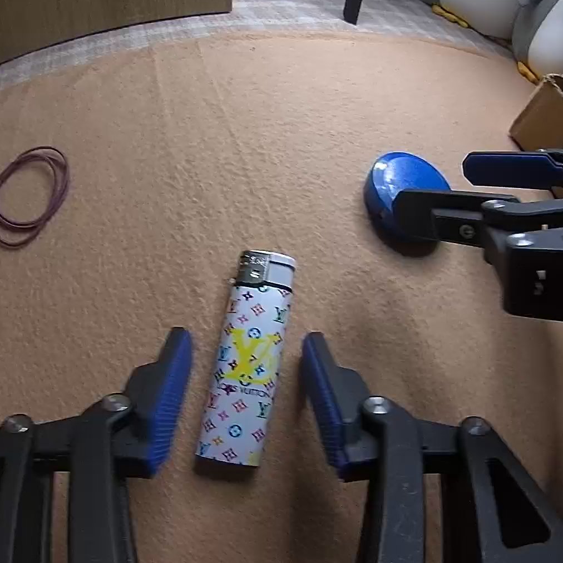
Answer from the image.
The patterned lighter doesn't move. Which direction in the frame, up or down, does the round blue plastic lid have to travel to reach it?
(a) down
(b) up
a
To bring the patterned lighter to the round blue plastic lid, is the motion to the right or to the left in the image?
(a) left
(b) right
b
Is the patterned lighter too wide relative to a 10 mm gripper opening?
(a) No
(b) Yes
b
